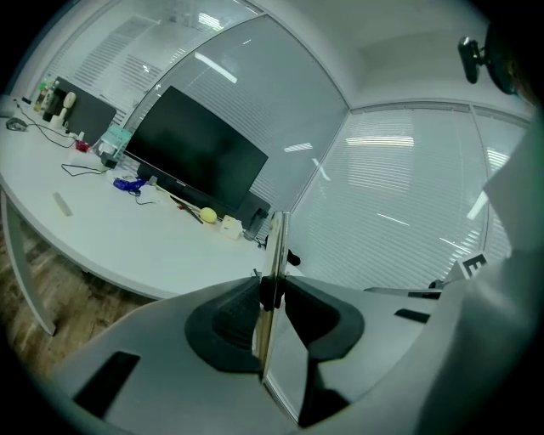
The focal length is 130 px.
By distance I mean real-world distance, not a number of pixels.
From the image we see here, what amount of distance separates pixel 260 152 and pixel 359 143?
0.831 metres

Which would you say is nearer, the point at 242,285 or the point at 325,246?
the point at 242,285

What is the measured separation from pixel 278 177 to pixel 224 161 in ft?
1.426

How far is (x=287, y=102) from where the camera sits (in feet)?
2.452

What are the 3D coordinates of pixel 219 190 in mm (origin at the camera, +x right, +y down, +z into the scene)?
(-253, -124, 593)

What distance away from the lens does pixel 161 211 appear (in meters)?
0.393

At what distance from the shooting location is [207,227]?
0.548m

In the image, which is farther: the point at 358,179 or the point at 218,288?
the point at 358,179

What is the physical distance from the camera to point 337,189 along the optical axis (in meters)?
0.847

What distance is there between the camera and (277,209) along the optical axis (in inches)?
38.67

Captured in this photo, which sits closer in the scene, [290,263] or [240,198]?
[240,198]

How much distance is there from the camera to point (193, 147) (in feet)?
1.551

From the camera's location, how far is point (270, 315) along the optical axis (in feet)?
0.328

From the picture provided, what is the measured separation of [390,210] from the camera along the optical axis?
0.549 metres

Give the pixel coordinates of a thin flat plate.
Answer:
(277, 241)

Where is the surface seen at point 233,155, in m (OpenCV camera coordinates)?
(-0.186, -0.293, 0.576)

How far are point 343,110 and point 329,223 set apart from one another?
124.6 centimetres

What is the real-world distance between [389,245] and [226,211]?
2.981 ft
